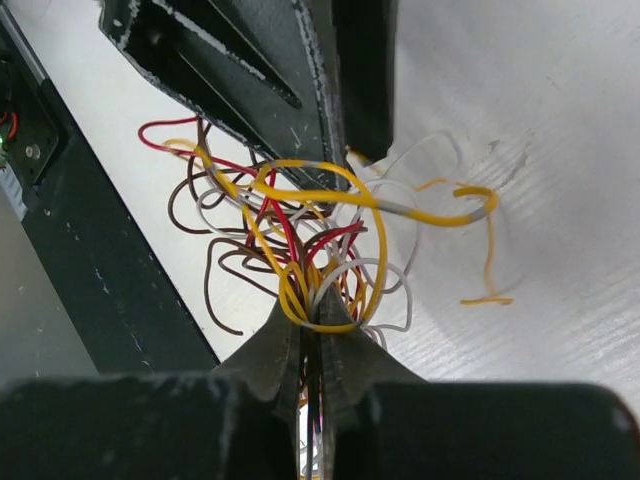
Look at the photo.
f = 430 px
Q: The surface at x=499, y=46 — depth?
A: Measured from the camera, the surface at x=499, y=46 is 21.1 centimetres away.
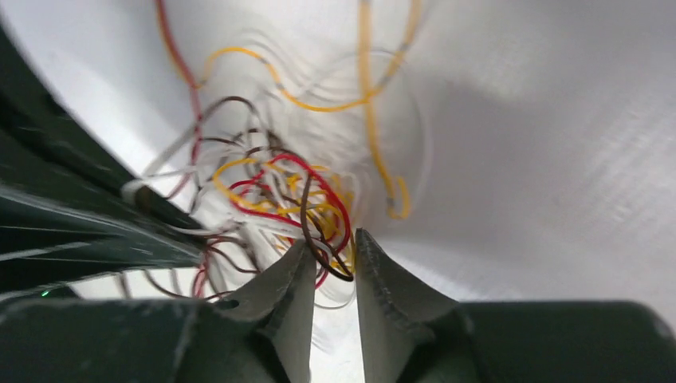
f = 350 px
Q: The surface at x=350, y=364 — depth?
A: Measured from the camera, the surface at x=350, y=364 is 19.0 centimetres away.
